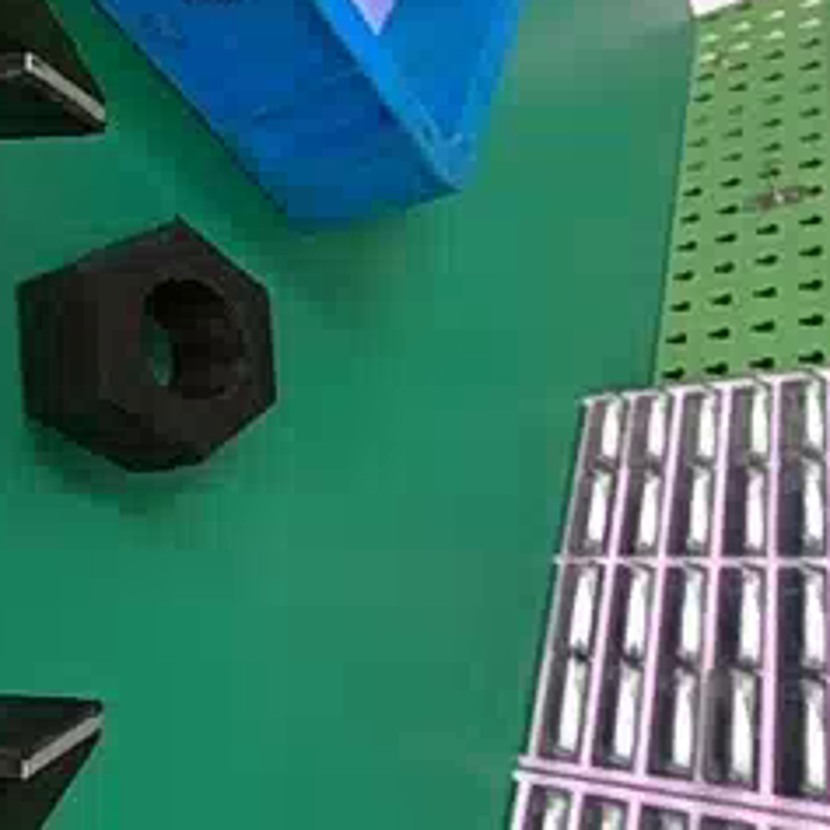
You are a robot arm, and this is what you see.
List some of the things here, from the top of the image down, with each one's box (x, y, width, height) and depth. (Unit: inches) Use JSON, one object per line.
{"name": "metal pegboard hook", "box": [749, 161, 60, 53], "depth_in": 36.6}
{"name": "black hexagonal nut", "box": [18, 221, 259, 252], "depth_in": 13.0}

